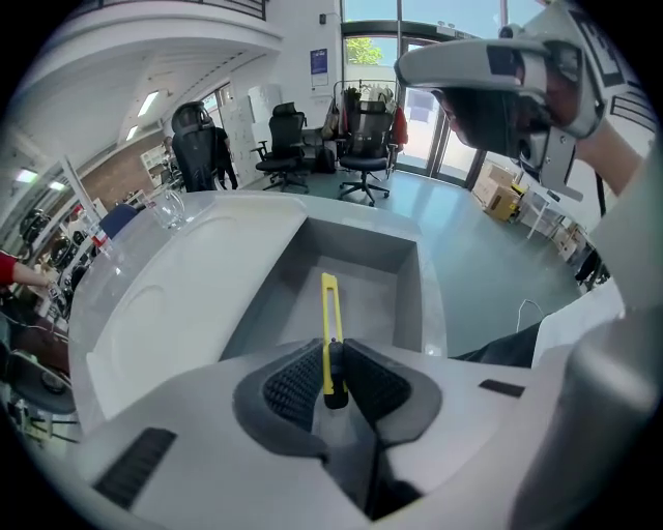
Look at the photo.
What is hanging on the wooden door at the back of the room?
The door at the back of the room is not wooden; it is a glass door with a dark frame.
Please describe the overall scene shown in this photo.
The photo shows a bright indoor workspace seen through a wide-angle lens, with a pale table that has a recessed grey compartment in the foreground. A dark gripper holds a slim yellow and black tool above the table. Office chairs, a glass door and assorted clutter are visible in the background.
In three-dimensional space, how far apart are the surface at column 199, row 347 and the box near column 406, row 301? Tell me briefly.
approx 159 millimeters
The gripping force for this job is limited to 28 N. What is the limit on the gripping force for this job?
The gripping force is limited to 28 N.
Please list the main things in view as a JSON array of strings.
["gripper", "yellow and black tool", "white table", "grey recessed compartment", "office chairs", "glass door", "cardboard boxes", "ceiling lights", "person in dark clothing"]
